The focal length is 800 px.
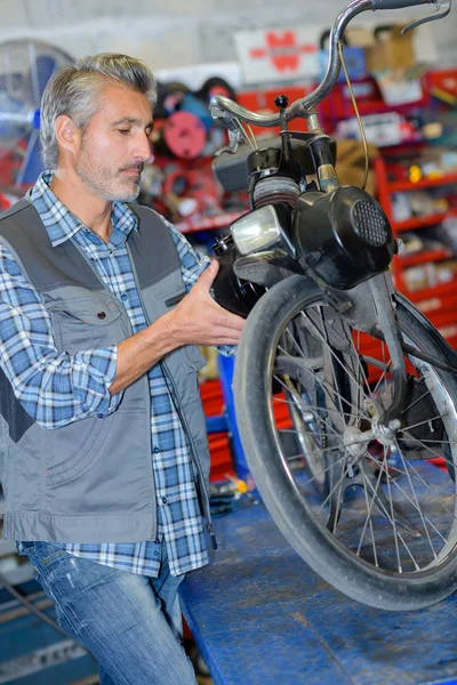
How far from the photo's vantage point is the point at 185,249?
1926 mm

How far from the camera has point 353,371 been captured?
5.26ft

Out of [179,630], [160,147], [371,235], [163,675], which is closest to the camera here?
[371,235]

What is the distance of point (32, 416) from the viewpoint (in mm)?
1510

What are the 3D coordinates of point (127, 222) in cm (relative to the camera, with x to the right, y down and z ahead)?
(-23, -27, 180)

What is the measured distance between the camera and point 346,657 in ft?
4.20

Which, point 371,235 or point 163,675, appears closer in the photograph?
point 371,235

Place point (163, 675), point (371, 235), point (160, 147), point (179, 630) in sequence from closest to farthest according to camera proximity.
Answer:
point (371, 235) < point (163, 675) < point (179, 630) < point (160, 147)

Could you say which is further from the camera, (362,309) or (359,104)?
(359,104)

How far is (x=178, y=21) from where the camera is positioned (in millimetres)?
4875

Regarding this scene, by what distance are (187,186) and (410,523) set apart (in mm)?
3024

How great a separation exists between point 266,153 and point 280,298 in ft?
1.07

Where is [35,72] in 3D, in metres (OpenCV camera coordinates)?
(-0.85, -1.19, 3.53)

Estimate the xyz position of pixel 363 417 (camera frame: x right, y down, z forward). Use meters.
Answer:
(0.25, 0.14, 1.47)

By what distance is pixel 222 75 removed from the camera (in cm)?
477

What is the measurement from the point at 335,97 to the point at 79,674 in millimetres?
3455

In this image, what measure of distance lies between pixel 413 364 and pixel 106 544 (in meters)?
0.71

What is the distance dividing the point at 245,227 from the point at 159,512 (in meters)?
0.65

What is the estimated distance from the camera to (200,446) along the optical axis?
1.75m

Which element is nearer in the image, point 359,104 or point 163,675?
point 163,675

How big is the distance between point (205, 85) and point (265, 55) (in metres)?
0.77

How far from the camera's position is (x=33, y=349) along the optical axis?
4.92ft

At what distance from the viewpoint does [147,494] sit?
159cm
